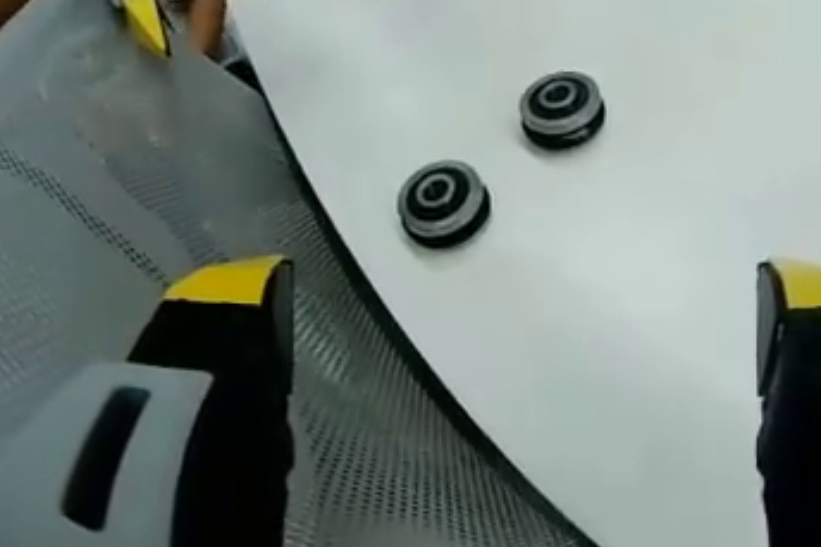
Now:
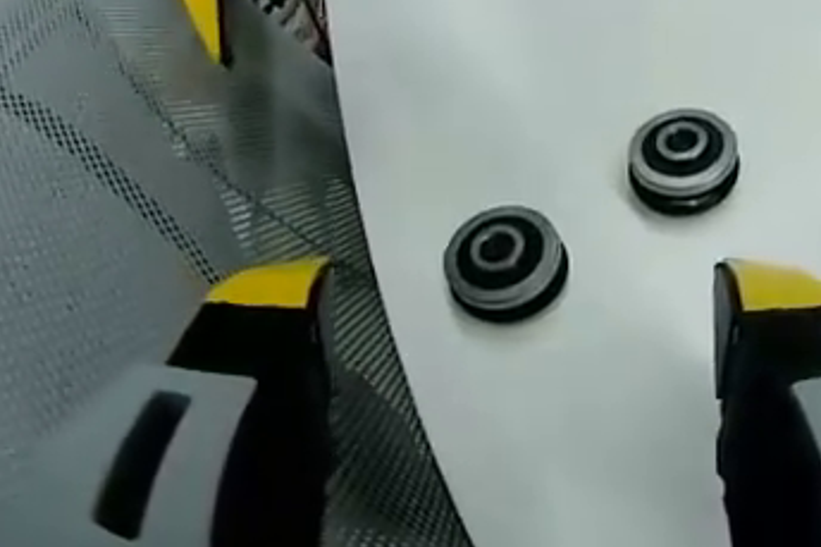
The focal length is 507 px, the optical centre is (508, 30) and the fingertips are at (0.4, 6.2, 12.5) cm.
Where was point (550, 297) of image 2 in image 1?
[480, 221]
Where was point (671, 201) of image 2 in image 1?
[555, 138]
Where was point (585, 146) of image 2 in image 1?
[483, 108]
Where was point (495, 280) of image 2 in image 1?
[436, 213]
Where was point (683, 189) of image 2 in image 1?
[563, 128]
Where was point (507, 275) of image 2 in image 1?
[445, 209]
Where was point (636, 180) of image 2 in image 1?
[527, 127]
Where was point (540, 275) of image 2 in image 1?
[470, 206]
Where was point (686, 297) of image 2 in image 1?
[580, 212]
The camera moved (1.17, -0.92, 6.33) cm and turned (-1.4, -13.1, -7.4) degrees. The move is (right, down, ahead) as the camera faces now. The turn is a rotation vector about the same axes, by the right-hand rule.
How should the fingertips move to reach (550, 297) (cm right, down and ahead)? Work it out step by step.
Match in image 1: (480, 221)
Lens distortion: too large to triangulate
Estimated depth ≈ 15.2 cm
Right of the camera ≈ 1.4 cm
Down from the camera ≈ 8.9 cm
From the fingertips = (right, down, depth) - fingertips = (1.4, 8.9, 15.2) - (0.4, 6.2, 12.5) = (1.0, 2.7, 2.7) cm
If I closed now, would that point be between the fingertips? no
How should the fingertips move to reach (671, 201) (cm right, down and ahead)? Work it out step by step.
Match in image 1: (555, 138)
Lens distortion: too large to triangulate
Estimated depth ≈ 16.9 cm
Right of the camera ≈ 5.9 cm
Down from the camera ≈ 6.2 cm
From the fingertips = (right, down, depth) - fingertips = (5.9, 6.2, 16.9) - (0.4, 6.2, 12.5) = (5.5, 0.0, 4.4) cm
If I closed now, would that point be between the fingertips? no
